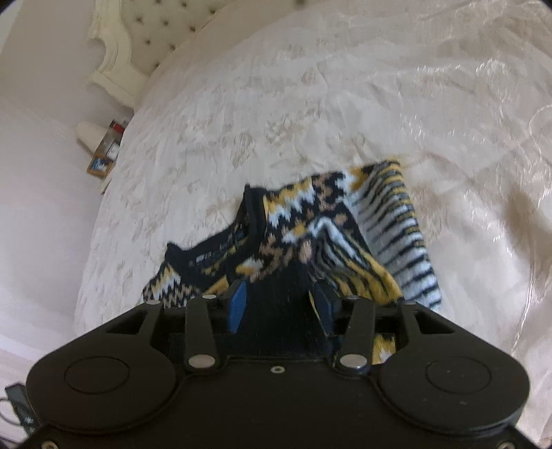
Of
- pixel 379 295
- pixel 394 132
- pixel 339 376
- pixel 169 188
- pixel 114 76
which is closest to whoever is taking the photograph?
pixel 339 376

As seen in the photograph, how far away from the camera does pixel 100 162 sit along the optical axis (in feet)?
4.20

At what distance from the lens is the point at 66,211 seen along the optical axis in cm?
107.6

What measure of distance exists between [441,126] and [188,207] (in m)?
0.34

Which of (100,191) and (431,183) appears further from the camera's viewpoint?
(100,191)

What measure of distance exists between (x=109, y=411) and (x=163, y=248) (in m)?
0.35

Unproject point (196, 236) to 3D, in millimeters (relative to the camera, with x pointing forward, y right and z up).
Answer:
(329, -110, -9)

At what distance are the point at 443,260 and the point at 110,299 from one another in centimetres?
56.2

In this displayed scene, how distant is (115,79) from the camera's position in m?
1.05

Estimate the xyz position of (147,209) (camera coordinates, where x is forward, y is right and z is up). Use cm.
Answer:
(47.7, -27.2, 4.2)

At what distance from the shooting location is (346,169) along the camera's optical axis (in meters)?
0.23

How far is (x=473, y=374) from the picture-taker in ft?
0.14

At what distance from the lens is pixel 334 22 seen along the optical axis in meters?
0.34

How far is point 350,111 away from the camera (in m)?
0.25

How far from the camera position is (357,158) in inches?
9.06

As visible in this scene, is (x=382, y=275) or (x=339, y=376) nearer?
(x=339, y=376)

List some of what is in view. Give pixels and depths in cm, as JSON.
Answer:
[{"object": "tufted cream headboard", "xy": [145, 38], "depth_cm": 96.2}]

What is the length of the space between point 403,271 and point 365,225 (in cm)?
5.1
